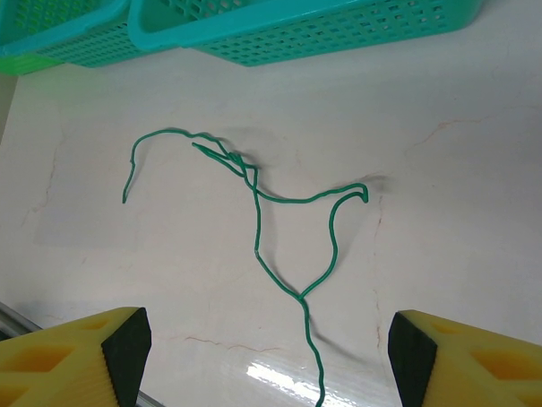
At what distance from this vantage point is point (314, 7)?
178mm

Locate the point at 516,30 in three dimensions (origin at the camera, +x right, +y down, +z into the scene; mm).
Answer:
(154, -109, 221)

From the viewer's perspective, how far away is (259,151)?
1.011ft

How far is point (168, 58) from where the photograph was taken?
39.6cm

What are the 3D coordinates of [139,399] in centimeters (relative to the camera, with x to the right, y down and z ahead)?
(-12.5, 18.5, 33.0)

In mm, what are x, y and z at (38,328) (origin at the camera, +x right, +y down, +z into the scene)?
(-297, 159, 441)

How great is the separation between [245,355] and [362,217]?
0.143 meters

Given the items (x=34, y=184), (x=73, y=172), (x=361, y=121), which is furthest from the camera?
(x=34, y=184)

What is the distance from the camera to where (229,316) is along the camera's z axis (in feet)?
0.967

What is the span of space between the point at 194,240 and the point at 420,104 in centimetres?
22.0

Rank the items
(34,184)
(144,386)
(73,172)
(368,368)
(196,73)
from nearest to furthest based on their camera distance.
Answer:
(368,368)
(144,386)
(196,73)
(73,172)
(34,184)

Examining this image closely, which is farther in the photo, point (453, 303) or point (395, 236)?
point (395, 236)

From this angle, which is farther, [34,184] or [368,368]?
[34,184]

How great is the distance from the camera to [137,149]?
15.63 inches

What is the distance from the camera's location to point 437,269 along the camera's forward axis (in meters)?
0.222

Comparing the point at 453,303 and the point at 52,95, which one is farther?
the point at 52,95

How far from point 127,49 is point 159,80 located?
0.045m

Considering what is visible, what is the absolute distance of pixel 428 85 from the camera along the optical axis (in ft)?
0.798

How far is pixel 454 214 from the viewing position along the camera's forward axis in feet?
0.728

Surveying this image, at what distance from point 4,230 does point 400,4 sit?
0.610m

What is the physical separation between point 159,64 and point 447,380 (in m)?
0.421

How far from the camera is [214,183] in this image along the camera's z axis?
328 millimetres

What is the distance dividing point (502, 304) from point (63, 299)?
44.8 cm
